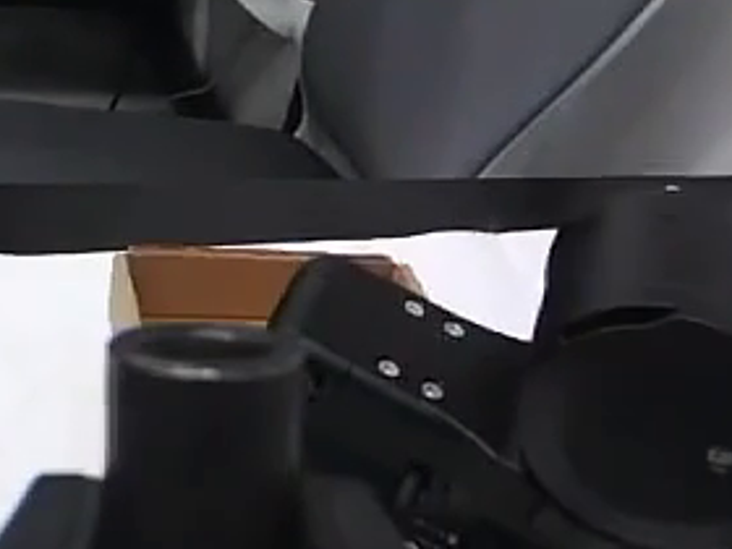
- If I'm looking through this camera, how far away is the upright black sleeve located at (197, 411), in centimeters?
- The upright black sleeve located at (197, 411) sits about 10.4cm away.
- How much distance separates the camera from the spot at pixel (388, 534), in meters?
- About 0.104m from the camera.
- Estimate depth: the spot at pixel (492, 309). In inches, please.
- Maybe 28.7in.
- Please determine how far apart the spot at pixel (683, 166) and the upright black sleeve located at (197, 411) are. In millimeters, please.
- About 1134mm apart.
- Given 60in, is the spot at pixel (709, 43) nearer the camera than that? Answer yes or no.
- yes
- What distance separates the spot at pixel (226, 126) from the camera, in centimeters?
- I'd estimate 137.8cm.
